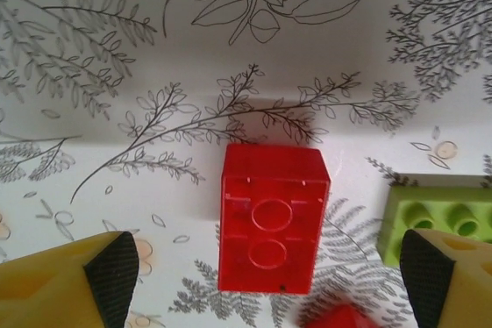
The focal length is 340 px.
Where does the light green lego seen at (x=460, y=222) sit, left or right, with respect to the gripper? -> right
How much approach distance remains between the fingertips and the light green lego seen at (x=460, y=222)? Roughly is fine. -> 2 centimeters
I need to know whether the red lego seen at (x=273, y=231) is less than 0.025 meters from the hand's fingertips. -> yes
